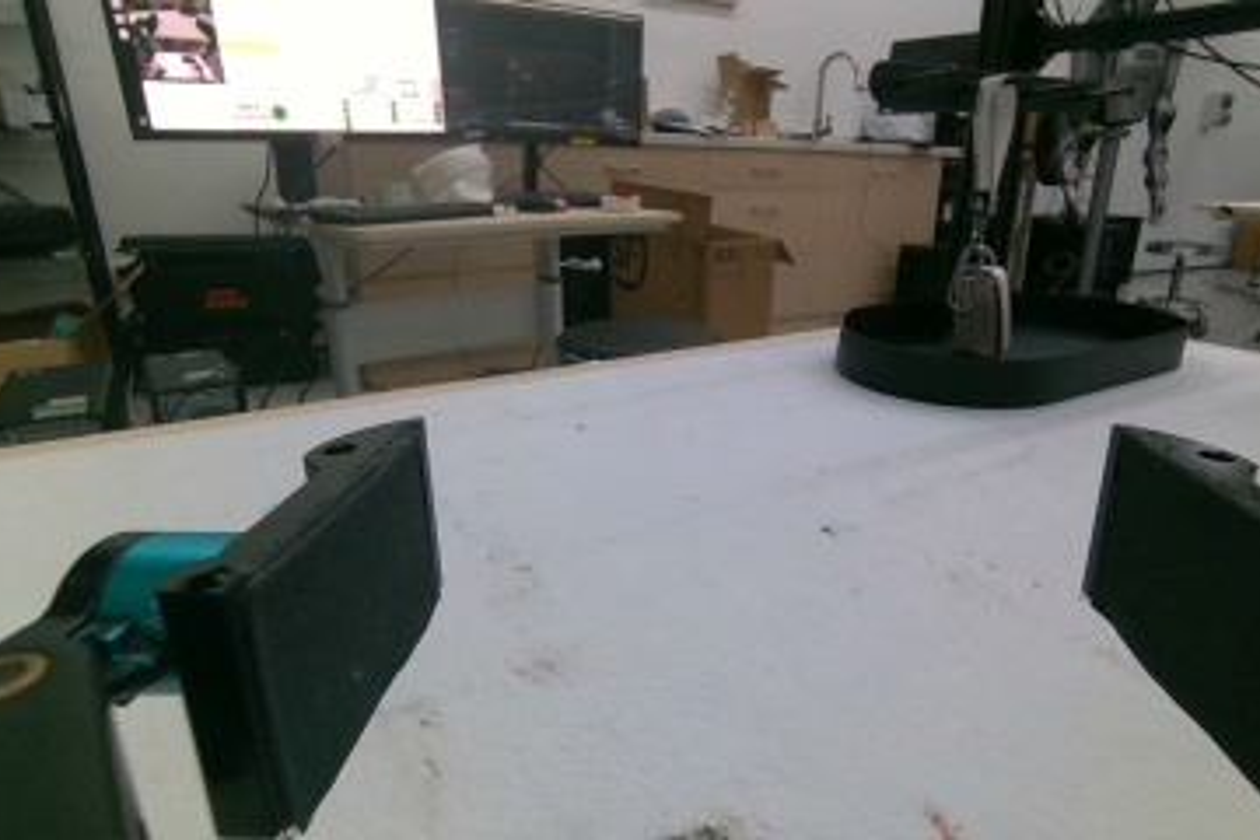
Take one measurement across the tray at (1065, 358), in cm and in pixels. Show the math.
Real size ≈ 23.8 cm
Edge pixels: (838, 350), (1181, 350)
Apparent size = 1181 - 838 = 343 px
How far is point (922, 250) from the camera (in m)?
2.884
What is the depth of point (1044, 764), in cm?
18.0
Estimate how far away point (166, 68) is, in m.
1.407
